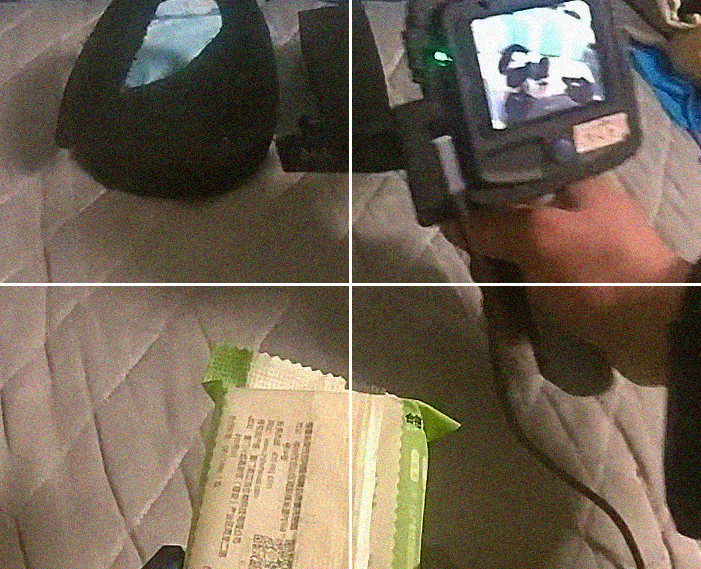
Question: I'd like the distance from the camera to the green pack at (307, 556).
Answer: about 12.8 centimeters

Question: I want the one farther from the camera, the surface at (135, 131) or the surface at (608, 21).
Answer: the surface at (135, 131)

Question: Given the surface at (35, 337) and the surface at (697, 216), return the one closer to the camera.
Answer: the surface at (35, 337)

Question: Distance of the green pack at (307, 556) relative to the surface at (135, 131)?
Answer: about 34.9 centimeters

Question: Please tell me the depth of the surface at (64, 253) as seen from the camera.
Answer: about 36.1 centimeters

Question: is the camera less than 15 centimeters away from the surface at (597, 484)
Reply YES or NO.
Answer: NO

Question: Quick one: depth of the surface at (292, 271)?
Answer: about 38.5 centimeters

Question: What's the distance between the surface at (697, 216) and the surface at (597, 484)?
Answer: about 27.9 centimeters

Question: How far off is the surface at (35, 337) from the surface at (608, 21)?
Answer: about 29.0 centimeters

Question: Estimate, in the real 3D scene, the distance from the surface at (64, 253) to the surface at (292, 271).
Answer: about 12.1 centimeters

